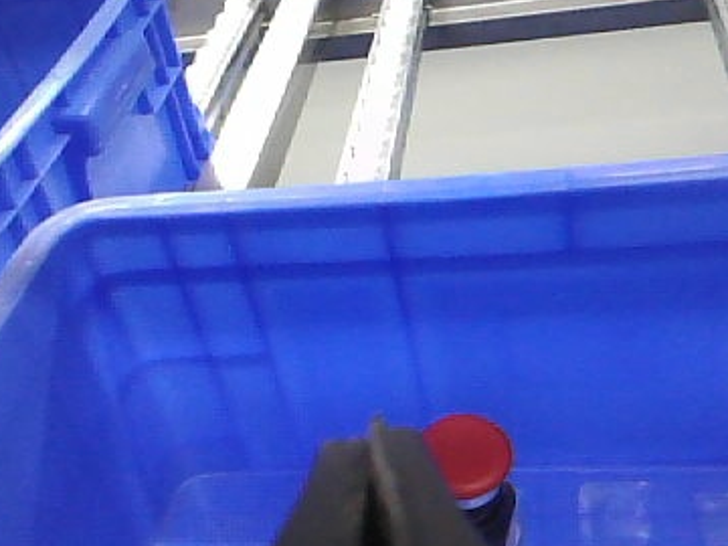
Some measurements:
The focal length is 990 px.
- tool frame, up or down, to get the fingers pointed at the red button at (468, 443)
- down
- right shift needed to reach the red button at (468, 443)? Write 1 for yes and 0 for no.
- 1
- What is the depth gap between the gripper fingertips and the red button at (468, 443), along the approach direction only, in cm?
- around 23.5 cm
